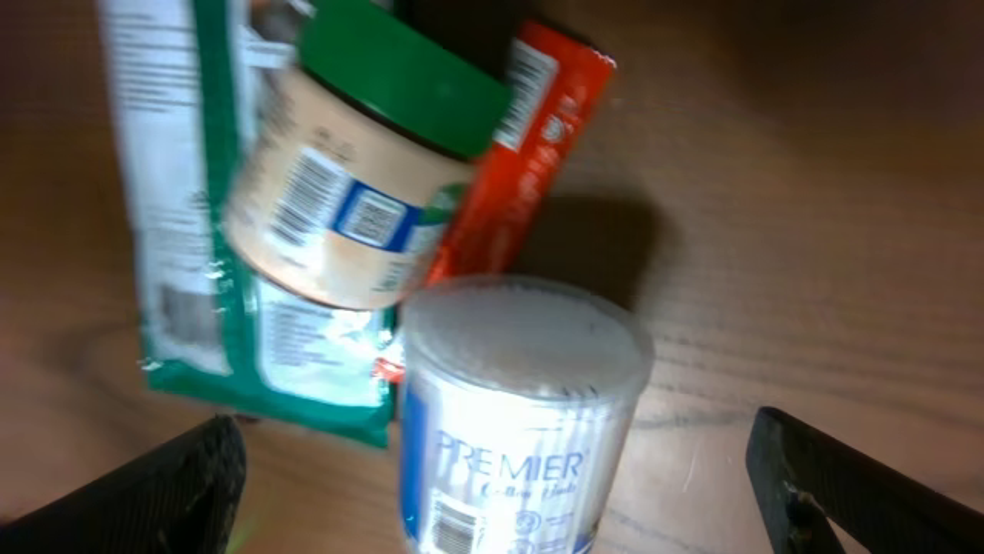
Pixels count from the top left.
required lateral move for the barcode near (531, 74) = right
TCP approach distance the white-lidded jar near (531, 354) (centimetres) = 5
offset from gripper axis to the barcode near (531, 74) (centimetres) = right by 1, up by 6
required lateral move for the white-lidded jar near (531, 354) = right
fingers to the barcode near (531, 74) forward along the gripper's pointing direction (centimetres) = 11
